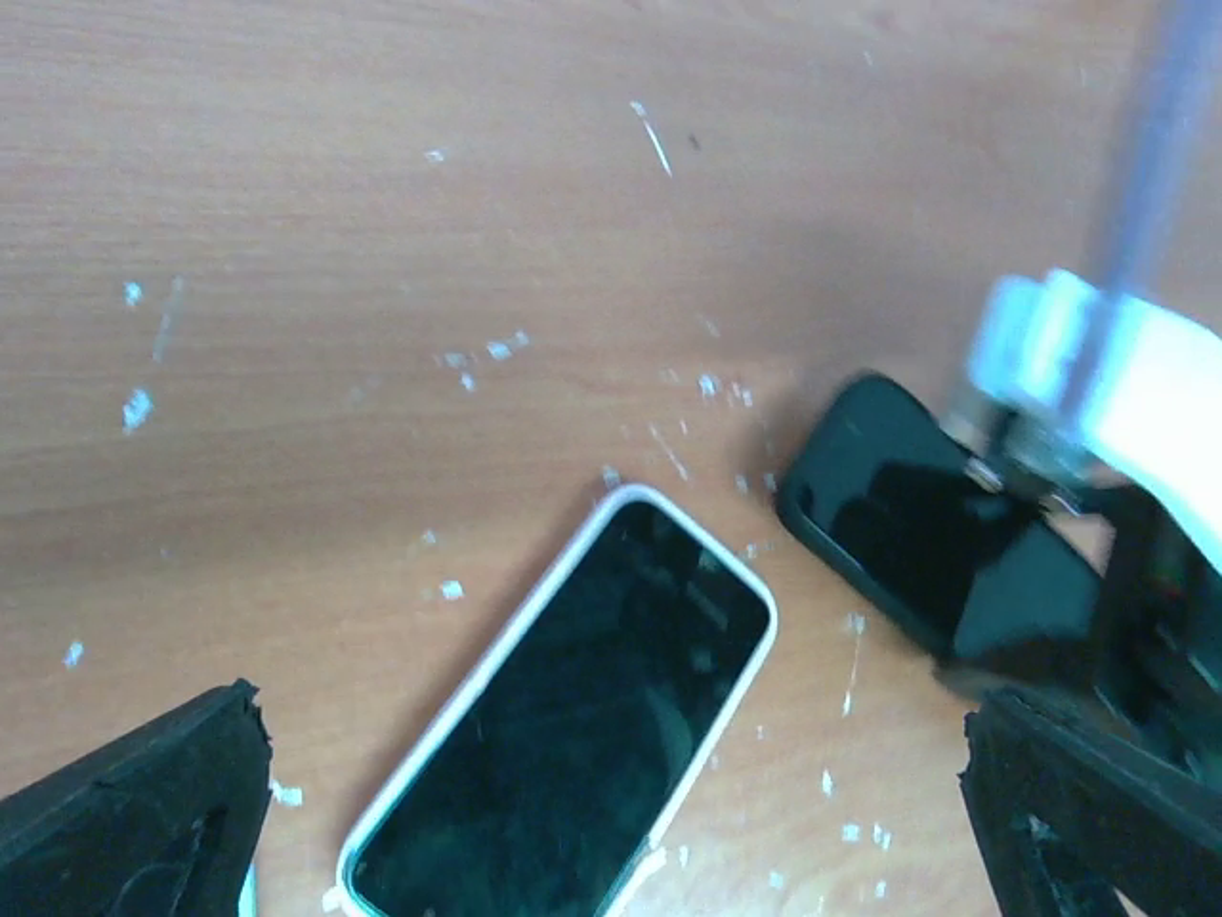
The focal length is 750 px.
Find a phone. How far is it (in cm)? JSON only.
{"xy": [537, 797], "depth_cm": 22.0}
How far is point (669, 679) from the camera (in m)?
0.24
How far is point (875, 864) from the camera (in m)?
0.26
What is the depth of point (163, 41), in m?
0.26
